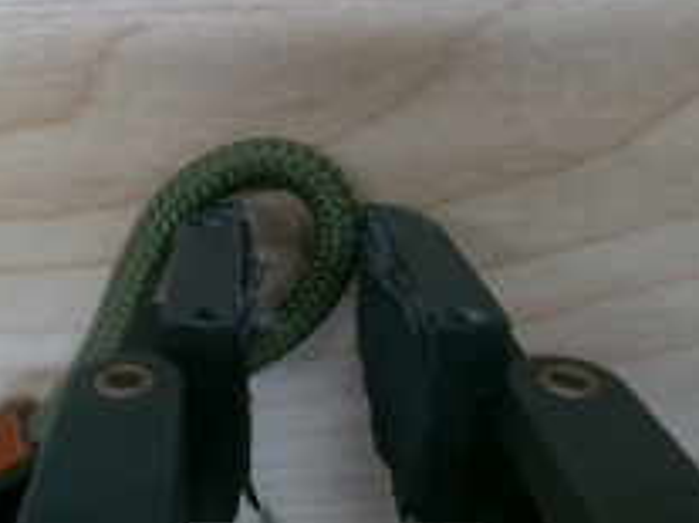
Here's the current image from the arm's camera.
depth of the surface at <62, 271> - 114 millimeters
3D dist the surface at <62, 258> to the surface at <349, 150> - 49 millimeters
far object the surface at <38, 237> vs the surface at <146, 426> - the surface at <38, 237>
camera range to the surface at <271, 389> - 120 millimeters
the surface at <302, 42> z-depth - 104 millimeters
the surface at <349, 150> camera distance - 108 millimeters
